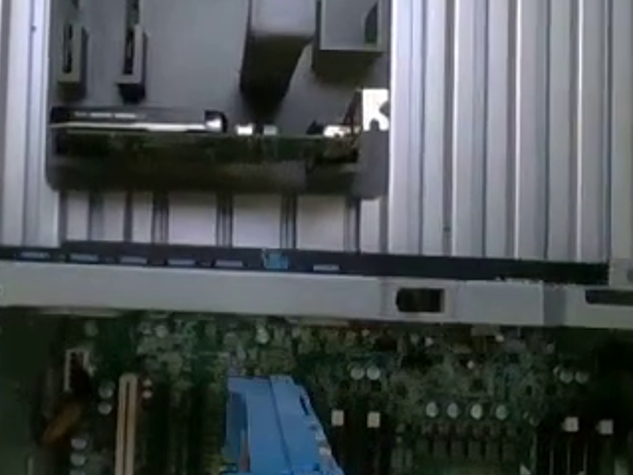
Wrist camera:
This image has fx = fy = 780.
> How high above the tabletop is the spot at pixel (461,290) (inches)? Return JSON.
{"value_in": 6.6}
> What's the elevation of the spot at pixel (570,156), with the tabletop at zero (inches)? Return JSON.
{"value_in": 0.0}
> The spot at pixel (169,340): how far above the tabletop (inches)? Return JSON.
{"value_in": 0.6}
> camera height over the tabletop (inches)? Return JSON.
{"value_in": 18.8}
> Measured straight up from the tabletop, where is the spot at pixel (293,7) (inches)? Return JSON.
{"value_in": 5.7}
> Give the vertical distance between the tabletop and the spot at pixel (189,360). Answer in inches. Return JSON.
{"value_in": 0.6}
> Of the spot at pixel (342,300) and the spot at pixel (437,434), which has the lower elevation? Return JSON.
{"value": "spot at pixel (437,434)"}
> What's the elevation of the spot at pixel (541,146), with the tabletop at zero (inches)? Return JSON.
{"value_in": 0.0}
